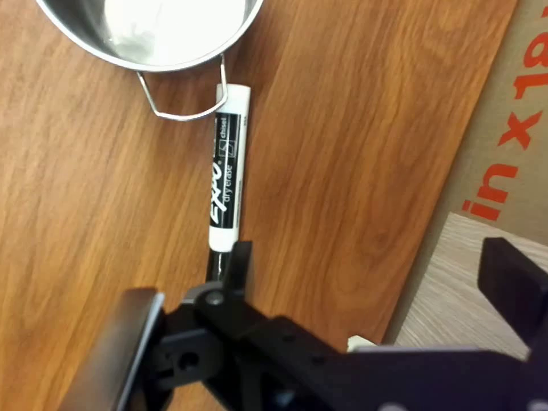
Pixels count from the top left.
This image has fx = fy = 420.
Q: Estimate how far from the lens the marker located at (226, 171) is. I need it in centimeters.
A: 23.1
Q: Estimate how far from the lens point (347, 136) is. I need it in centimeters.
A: 24.5
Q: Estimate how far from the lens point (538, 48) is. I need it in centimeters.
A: 23.0
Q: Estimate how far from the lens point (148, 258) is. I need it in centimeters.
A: 24.5
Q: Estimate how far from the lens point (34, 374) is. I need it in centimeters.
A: 25.1
